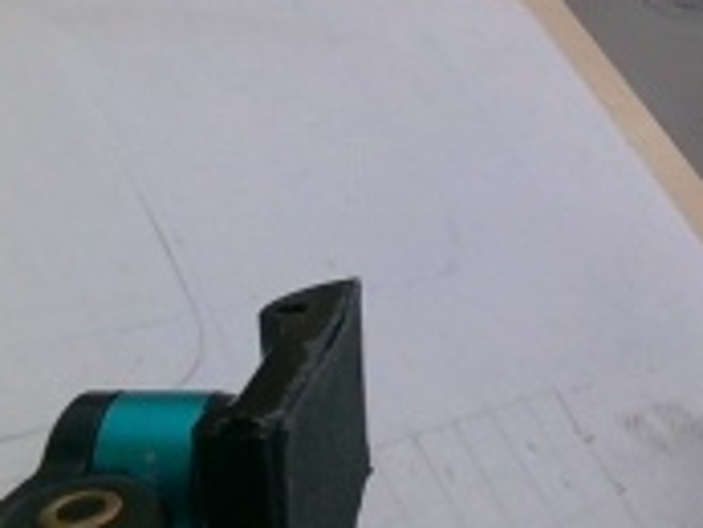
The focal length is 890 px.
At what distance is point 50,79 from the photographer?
321 millimetres

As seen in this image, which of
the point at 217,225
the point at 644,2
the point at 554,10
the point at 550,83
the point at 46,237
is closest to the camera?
the point at 46,237

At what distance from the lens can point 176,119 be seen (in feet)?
1.115

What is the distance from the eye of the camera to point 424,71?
1.498ft

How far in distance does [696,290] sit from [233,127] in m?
0.263

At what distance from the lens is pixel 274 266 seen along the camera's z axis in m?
0.314

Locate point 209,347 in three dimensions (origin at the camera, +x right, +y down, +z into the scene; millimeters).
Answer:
(-42, 26, 279)

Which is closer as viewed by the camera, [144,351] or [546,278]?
[144,351]

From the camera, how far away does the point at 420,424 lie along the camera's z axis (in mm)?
301

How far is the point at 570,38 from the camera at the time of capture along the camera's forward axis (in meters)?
0.611

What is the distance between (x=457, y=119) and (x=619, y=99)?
194 mm

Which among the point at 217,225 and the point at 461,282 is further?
the point at 461,282

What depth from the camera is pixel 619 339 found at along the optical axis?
0.393 metres

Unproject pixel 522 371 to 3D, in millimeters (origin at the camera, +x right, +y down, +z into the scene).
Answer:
(68, 43, 345)

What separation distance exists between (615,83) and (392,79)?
23.7 cm

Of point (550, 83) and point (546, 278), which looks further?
point (550, 83)

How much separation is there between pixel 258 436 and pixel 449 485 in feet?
0.752

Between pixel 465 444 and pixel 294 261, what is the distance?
0.291 feet

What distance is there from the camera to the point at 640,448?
0.351m

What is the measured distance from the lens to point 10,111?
303mm

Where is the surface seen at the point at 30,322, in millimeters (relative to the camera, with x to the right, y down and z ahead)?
(-86, 17, 257)

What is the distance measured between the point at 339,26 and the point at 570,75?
0.580 feet

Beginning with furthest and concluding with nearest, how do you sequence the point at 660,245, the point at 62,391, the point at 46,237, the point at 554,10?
the point at 554,10
the point at 660,245
the point at 46,237
the point at 62,391
